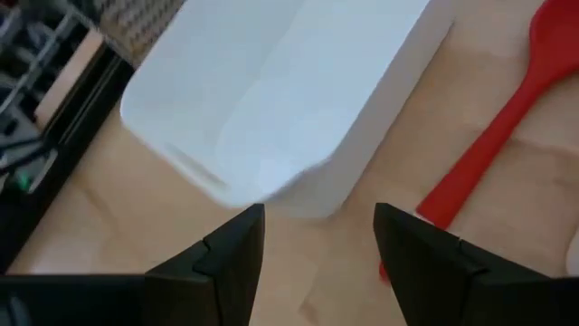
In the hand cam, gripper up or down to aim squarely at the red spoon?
up
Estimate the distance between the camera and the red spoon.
roughly 14.3 centimetres
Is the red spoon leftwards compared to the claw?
no
